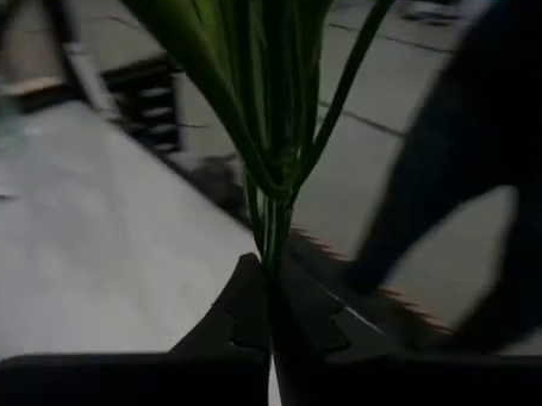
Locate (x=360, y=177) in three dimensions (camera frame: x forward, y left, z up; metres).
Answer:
(2.022, -0.450, 0.127)

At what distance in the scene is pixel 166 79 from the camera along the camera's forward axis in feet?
2.739

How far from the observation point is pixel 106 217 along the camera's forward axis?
0.463m

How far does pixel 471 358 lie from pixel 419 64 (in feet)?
12.280

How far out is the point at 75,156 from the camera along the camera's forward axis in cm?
57.0

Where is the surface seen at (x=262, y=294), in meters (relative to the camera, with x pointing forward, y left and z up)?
(0.081, 0.002, -0.019)

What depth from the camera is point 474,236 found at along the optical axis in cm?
166.9

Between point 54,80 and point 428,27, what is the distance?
4143 mm

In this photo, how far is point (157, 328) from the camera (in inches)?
13.65

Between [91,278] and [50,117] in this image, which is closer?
[91,278]

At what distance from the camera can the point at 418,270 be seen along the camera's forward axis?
4.962 ft

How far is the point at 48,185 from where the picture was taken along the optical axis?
0.510 meters

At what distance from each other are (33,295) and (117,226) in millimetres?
119

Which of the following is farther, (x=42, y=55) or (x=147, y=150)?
(x=42, y=55)

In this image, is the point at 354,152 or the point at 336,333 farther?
the point at 354,152

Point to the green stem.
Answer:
[272, 236]

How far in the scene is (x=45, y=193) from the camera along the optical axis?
495 millimetres

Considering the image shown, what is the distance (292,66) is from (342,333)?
0.191ft
